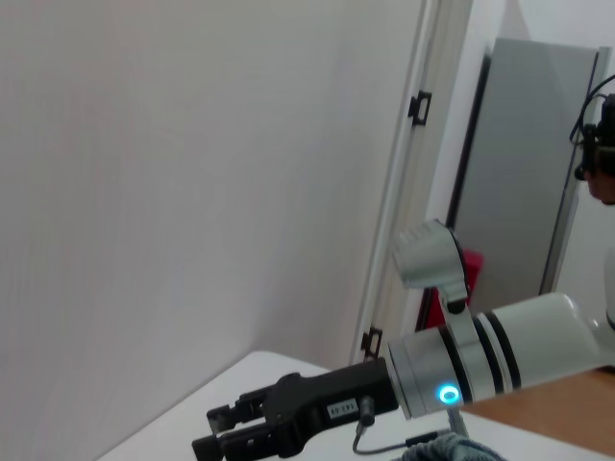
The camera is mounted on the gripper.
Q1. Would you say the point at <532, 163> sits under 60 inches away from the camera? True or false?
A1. false

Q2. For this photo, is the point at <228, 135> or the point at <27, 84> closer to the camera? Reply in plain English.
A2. The point at <27, 84> is the nearer one.

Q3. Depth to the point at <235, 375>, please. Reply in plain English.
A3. Approximately 29.3 inches.

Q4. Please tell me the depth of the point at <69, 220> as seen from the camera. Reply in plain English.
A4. The depth is 16.9 inches.

